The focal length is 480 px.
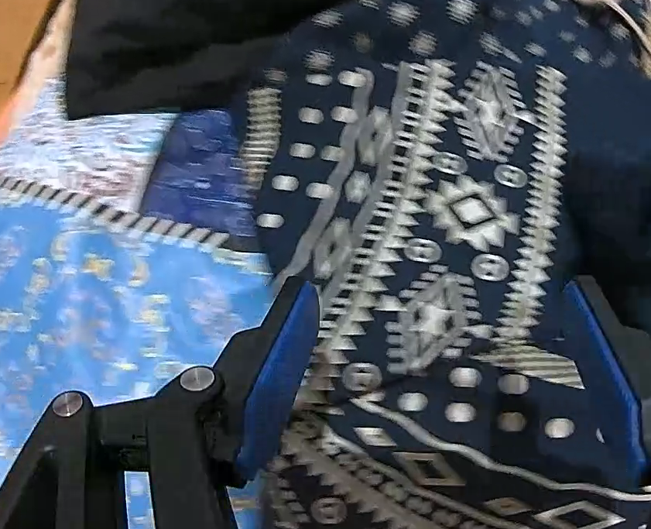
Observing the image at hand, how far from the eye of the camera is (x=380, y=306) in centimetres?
19.2

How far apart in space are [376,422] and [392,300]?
51mm

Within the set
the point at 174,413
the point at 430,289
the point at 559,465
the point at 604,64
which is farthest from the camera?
the point at 604,64

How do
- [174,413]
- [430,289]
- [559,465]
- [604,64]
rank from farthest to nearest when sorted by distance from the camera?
[604,64]
[430,289]
[559,465]
[174,413]

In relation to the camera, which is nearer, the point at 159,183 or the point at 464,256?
the point at 464,256

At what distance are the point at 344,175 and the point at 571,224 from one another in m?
0.108

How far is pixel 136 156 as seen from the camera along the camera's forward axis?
9.40 inches

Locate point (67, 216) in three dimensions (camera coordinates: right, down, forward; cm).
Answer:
(-13.5, -1.7, 22.1)

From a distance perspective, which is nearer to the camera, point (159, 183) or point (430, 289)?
point (430, 289)

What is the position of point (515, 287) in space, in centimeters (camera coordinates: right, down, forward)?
(7.8, 1.1, 18.7)

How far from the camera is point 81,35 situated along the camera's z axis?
0.226 metres

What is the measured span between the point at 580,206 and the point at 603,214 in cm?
1.2

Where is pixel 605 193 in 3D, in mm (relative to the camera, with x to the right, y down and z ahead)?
(119, -27, 176)

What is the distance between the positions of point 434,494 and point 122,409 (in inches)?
4.93

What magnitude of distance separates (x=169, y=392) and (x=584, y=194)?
0.184 m

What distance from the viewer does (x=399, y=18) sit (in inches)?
8.13

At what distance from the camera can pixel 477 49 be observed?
22.2 centimetres

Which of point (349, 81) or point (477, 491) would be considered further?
point (349, 81)

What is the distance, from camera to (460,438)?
166 mm

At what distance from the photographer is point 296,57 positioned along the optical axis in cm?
22.6

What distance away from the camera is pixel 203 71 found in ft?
0.787

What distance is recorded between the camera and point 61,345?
8.14 inches

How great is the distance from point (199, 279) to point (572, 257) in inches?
6.81
